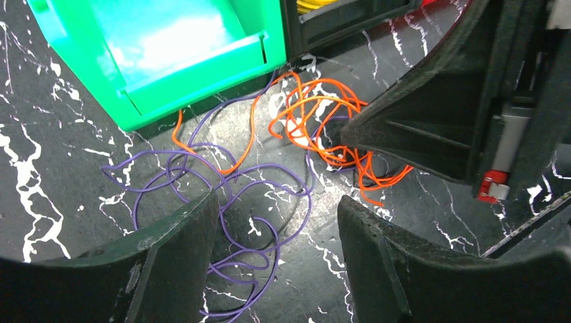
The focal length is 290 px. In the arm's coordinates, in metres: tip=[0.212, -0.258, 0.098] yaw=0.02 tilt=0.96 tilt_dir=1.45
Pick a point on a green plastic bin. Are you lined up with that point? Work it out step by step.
Green plastic bin: at (155, 53)
Where the gripper would land if it went straight down: (257, 194)
Gap right in the image ≈ -0.077 m
Gap up in the image ≈ 0.106 m
Image right, in the arm's axes = (cos(yaw), sin(yaw)) = (cos(0.02), sin(0.02)) = (1.000, 0.020)
Image up, in the arm's axes = (-sin(yaw), cos(yaw)) = (-0.020, 1.000)
Move = gap right × image right + gap up × image up = -0.077 × (1.000, 0.020) + 0.106 × (-0.020, 1.000) = (-0.079, 0.104) m
New position = tip + move = (0.212, -0.258) + (-0.079, 0.104) = (0.133, -0.154) m
Distance to move = √((-0.079)² + 0.104²) = 0.131 m
Lined up (within 0.02 m)? 0.131 ≥ 0.02, so no
